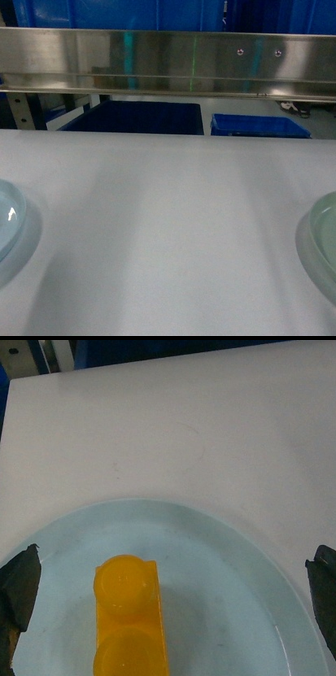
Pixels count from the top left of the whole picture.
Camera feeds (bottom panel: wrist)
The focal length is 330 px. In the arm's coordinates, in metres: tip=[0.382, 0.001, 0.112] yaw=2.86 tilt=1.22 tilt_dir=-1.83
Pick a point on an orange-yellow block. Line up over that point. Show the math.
Orange-yellow block: at (129, 620)
Spot straight below the gripper: (176, 645)
Offset right in the picture ≈ -0.018 m
Offset up in the picture ≈ -0.001 m
Picture right, in the arm's axes = (cos(yaw), sin(yaw)) = (cos(2.86), sin(2.86)) = (-0.961, 0.278)
Picture up, in the arm's axes = (-sin(yaw), cos(yaw)) = (-0.278, -0.961)
Move = offset right × picture right + offset up × picture up = -0.018 × (-0.961, 0.278) + (-0.001) × (-0.278, -0.961) = (0.018, -0.004) m
New position = tip + move = (0.382, 0.001) + (0.018, -0.004) = (0.400, -0.003) m
Distance to move = √(0.018² + (-0.004)²) = 0.018 m
Already lined up (within 0.02 m)? 0.018 < 0.02, so yes
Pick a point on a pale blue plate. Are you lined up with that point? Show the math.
Pale blue plate: at (234, 612)
Spot straight below the gripper: (176, 645)
Offset right in the picture ≈ 0.034 m
Offset up in the picture ≈ 0.015 m
Picture right, in the arm's axes = (cos(yaw), sin(yaw)) = (cos(2.86), sin(2.86)) = (-0.961, 0.278)
Picture up, in the arm's axes = (-sin(yaw), cos(yaw)) = (-0.278, -0.961)
Move = offset right × picture right + offset up × picture up = 0.034 × (-0.961, 0.278) + 0.015 × (-0.278, -0.961) = (-0.037, -0.005) m
New position = tip + move = (0.382, 0.001) + (-0.037, -0.005) = (0.345, -0.004) m
Distance to move = √((-0.037)² + (-0.005)²) = 0.037 m
Lined up (within 0.02 m)? 0.037 ≥ 0.02, so no
